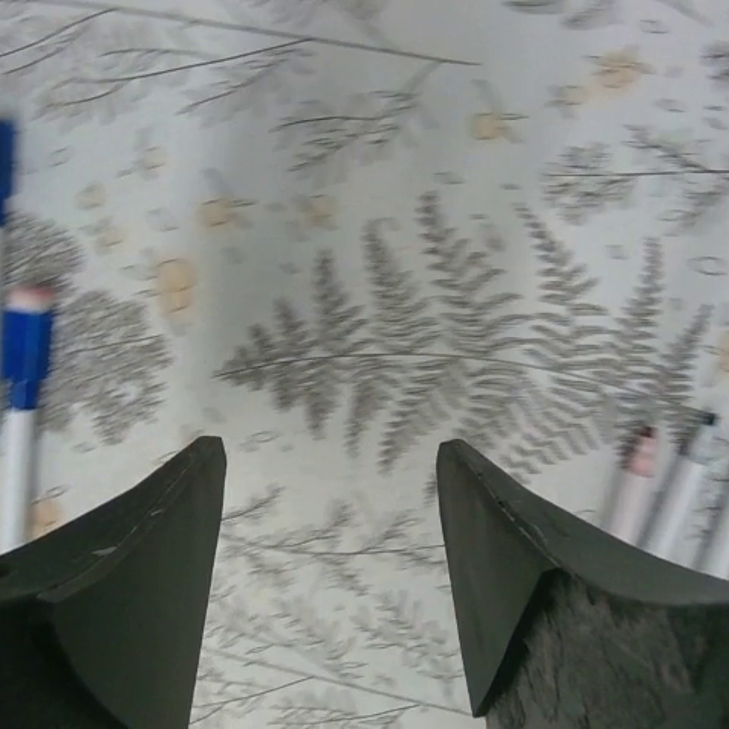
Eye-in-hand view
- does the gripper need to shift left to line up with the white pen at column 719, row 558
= Nope.
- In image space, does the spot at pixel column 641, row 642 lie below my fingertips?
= Yep.
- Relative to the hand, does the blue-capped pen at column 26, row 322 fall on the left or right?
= left
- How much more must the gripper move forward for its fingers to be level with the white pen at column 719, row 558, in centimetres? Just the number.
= 0.9
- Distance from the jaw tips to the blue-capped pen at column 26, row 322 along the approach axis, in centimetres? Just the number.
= 6.3
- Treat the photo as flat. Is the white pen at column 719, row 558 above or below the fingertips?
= Below.
